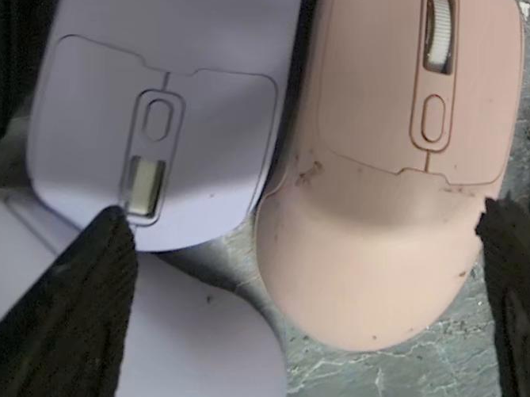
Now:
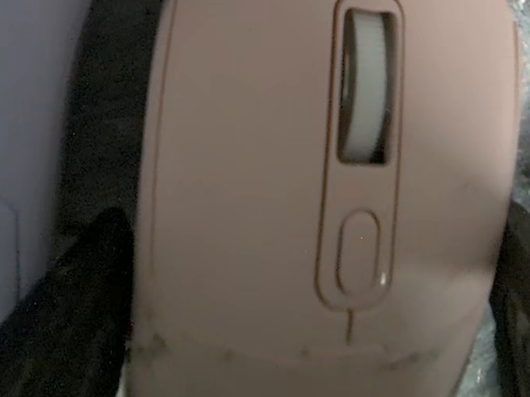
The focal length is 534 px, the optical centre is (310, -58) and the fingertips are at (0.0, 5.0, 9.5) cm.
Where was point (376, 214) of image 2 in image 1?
[443, 99]
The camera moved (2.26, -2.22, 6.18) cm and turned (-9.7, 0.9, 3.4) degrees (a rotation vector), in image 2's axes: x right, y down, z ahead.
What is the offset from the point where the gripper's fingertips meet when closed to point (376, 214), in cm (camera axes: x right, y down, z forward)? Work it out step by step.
Match in image 1: (443, 99)
Lens distortion: small
Without the rotation = (443, 99) rotated by (9.7, -0.9, -3.4) degrees = (436, -3)
Shift in y = -3 − 214 = -217 px
Pixels from centre = -3 − (-58) = 55 px
Depth = (focal length × move down − pixels from centre × move ahead) ÷ shift = (534 × (-2.22) − 55 × 6.18) ÷ (-217) = (-1185.48 − 339.9) ÷ (-217) = -1525.38 ÷ (-217) = 7.0 cm
Right of the camera ≈ 0.9 cm
Down from the camera ≈ 3.4 cm
From the fingertips = (right, down, depth) − fingertips = (0.9, 3.4, 7.0) − (0.0, 5.0, 9.5) = (0.9, -1.6, -2.5) cm
Would the fingertips close on that exact spot? no
